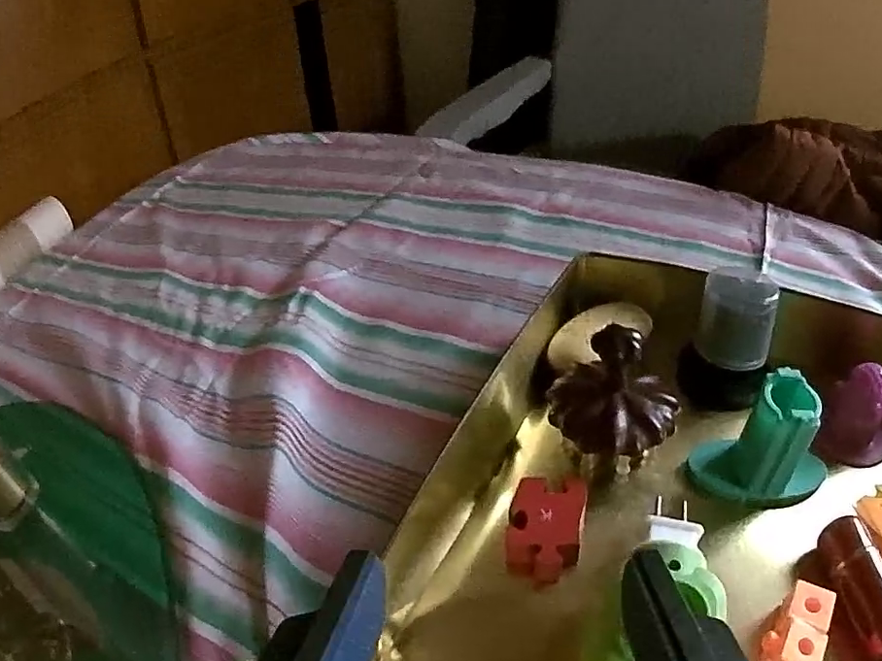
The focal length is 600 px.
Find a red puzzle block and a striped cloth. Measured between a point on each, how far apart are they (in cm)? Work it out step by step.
Red puzzle block: at (546, 528), depth ≈ 25.1 cm
Striped cloth: at (284, 348), depth ≈ 36.6 cm
Difference across the image ≈ 18.2 cm
Depth difference = 36.6 - 25.1 = 11.5 cm
Total distance = √(difference across the image² + depth difference²) = √(18.2² + 11.5²) = 21.5 cm
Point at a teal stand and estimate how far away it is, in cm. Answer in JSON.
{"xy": [774, 441], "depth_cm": 25.0}
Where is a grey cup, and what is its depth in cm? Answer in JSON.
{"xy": [740, 314], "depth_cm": 29.9}
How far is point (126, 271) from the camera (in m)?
0.49
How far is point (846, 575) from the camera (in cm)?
22.9
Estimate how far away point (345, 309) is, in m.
0.42
